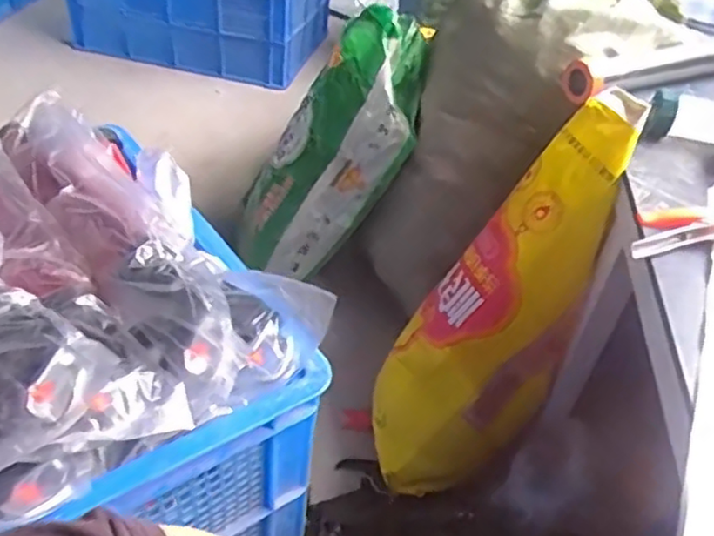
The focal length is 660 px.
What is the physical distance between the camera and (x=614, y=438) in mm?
1013

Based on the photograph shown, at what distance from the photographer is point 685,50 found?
1079mm

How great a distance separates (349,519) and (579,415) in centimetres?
40.1

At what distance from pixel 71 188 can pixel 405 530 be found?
71.7cm

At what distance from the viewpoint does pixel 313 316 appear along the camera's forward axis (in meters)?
0.64

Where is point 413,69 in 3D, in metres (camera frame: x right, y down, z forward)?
(0.103, -0.365, 1.217)

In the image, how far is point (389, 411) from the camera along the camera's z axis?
1.11m

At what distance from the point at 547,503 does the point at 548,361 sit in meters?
0.22

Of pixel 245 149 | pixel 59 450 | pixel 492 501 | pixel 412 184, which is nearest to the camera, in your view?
pixel 59 450

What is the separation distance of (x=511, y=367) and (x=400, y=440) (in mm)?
219

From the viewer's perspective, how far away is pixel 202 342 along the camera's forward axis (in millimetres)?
592

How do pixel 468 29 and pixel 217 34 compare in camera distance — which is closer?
pixel 468 29

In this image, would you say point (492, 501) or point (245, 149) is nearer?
point (492, 501)

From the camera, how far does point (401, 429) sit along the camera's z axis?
1.07 meters

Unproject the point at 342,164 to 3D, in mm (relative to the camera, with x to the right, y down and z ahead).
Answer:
(-27, -194, 1247)

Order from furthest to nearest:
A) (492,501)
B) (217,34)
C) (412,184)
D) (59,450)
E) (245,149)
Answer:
(245,149)
(217,34)
(412,184)
(492,501)
(59,450)

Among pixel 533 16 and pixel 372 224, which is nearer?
pixel 533 16

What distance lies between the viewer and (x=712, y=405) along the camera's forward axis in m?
0.57

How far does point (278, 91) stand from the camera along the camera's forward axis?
2196 mm

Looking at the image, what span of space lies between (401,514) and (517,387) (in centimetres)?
27.7

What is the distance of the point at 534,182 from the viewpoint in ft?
3.12

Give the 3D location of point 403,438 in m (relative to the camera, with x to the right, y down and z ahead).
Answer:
(0.075, 0.274, 1.070)

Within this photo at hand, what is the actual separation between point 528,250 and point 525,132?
0.962 ft
